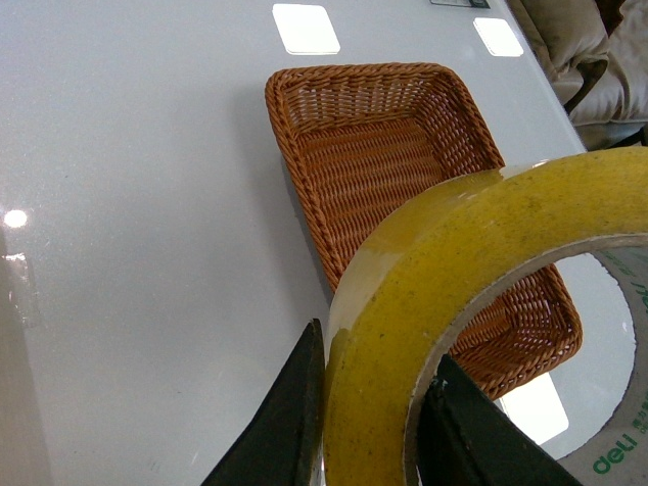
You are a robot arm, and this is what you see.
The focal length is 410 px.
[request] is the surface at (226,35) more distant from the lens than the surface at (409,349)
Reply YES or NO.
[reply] YES.
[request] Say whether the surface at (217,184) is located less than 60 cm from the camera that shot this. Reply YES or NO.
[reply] YES.
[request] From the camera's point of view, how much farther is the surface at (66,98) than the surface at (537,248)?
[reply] 30.4 cm.
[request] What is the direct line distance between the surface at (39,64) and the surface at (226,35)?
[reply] 19.3 cm.
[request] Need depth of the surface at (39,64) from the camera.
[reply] 38.0 cm.
